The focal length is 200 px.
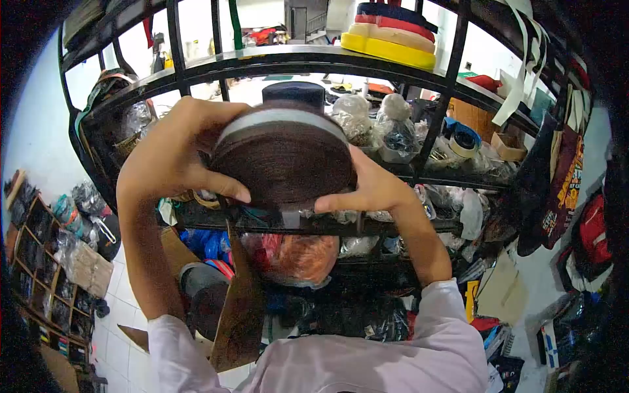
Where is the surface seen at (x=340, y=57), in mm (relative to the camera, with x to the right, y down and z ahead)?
(72, -373, 404)

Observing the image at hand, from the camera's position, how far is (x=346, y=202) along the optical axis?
0.221 meters

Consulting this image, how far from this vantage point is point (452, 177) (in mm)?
511

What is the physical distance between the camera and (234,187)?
0.560ft

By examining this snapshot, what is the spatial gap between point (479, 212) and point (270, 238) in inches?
32.31

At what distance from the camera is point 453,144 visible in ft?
1.624

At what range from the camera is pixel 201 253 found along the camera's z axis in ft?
2.307

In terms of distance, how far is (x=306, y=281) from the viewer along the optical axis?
789mm

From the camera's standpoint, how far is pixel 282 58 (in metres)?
0.458

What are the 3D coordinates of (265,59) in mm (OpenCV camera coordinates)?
(-133, -416, 453)

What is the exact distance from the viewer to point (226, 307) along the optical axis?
0.729m

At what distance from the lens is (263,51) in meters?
0.433

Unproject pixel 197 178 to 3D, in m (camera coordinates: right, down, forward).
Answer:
(-0.096, -0.023, 0.149)
